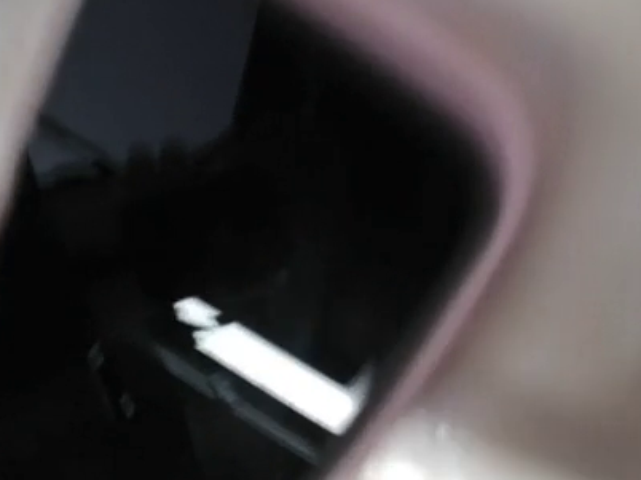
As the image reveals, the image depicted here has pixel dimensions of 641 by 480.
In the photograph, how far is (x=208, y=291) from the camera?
0.121 m

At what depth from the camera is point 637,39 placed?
0.099 m

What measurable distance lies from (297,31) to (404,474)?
70mm

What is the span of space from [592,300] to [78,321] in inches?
3.24

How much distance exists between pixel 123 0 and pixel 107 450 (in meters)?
0.076

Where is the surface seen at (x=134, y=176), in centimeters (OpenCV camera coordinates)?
(-2.8, -1.0, 12.3)

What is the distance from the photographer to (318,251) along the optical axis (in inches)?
4.38

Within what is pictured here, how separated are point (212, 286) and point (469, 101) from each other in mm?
46

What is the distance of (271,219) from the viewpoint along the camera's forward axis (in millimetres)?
113

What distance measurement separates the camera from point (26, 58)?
143 millimetres

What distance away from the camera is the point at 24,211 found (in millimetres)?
135

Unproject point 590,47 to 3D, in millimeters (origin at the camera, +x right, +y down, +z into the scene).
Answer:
(36, -25, 102)

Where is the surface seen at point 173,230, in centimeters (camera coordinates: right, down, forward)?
(-2.2, -0.1, 12.1)

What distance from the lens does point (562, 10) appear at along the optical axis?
0.103m

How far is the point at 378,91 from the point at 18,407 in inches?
3.64

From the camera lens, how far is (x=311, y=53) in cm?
10.5

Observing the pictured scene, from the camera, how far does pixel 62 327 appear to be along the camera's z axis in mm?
136

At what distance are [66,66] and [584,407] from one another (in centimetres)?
9.4
